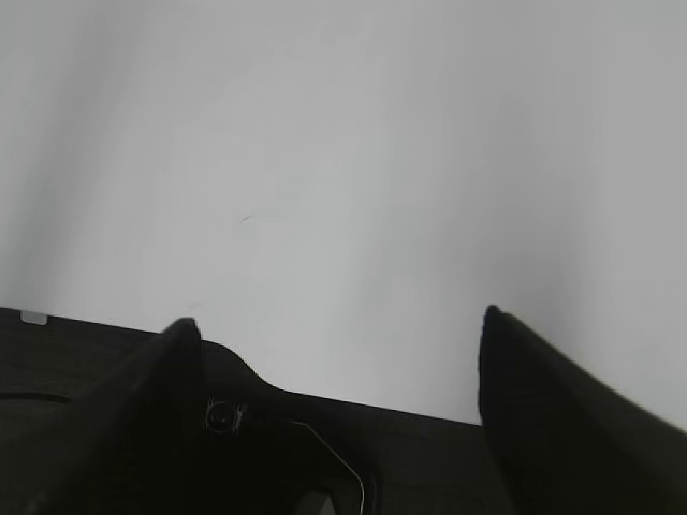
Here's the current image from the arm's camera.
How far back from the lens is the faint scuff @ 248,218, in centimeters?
It's roughly 40.7 cm from the lens.
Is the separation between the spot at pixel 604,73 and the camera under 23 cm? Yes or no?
no
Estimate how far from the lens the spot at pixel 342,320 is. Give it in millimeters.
Roughly 382 mm from the viewpoint.
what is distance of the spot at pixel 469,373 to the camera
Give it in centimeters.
It's about 36.6 cm away.
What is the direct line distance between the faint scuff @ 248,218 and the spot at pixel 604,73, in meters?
Roughly 0.294 m.
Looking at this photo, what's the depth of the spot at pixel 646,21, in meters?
Close to 0.410 m.
